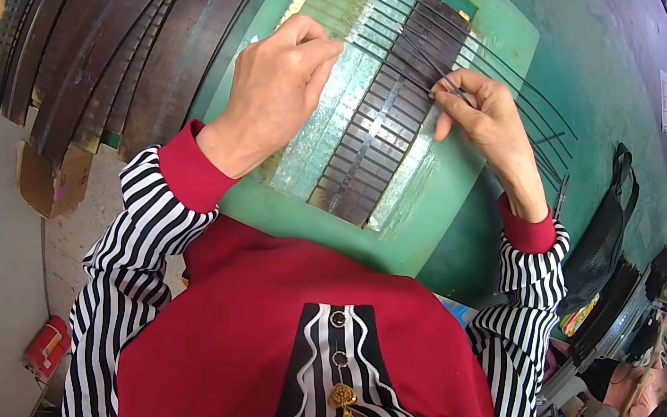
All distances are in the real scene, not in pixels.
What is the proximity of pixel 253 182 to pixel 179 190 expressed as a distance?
8.8 cm

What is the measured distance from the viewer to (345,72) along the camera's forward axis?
259 millimetres

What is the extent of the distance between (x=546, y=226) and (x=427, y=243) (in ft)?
0.487

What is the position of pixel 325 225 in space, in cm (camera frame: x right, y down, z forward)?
(-0.9, 1.8, 30.9)

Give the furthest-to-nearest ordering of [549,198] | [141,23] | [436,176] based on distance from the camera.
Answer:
[549,198] > [436,176] > [141,23]

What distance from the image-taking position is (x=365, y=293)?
0.722 feet

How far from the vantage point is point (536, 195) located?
0.225m

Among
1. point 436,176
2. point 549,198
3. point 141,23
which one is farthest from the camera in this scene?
point 549,198

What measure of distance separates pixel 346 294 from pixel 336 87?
0.615ft

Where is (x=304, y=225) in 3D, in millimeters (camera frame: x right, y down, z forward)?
(-31, 18, 305)

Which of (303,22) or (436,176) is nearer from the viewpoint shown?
(303,22)

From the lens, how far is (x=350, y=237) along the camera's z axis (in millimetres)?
319

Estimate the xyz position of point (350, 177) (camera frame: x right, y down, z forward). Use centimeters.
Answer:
(1.7, -3.2, 29.4)

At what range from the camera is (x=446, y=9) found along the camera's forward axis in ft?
0.798

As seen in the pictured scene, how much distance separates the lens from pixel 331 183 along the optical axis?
293 mm

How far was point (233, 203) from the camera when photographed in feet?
0.938

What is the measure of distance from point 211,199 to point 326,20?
195 mm

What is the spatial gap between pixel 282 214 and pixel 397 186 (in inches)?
4.95

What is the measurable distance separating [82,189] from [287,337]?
1200 millimetres

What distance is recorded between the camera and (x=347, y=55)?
0.828ft

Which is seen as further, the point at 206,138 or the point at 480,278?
the point at 480,278

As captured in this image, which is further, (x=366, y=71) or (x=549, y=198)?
(x=549, y=198)

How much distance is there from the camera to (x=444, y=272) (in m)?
0.367
